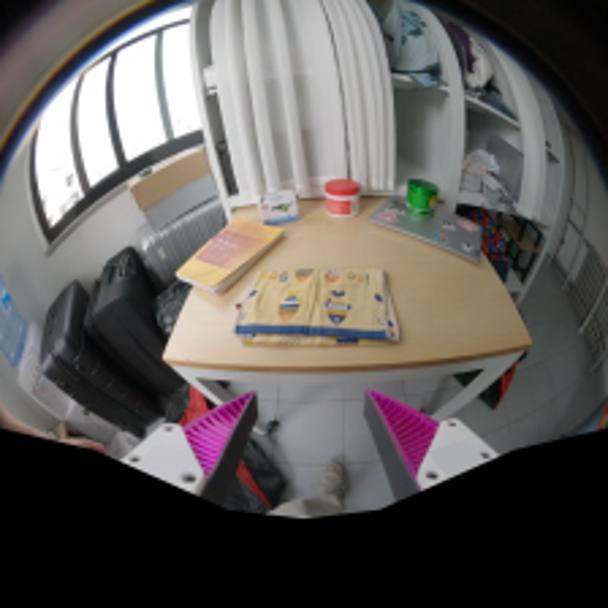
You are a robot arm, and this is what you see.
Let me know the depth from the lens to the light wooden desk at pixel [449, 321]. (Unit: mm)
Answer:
358 millimetres
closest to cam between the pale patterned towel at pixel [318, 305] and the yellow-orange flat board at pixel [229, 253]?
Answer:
The pale patterned towel
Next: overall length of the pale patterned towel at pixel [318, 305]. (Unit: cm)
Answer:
27.6 centimetres
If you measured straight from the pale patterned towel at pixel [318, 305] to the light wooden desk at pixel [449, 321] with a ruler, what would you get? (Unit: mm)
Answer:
234 millimetres
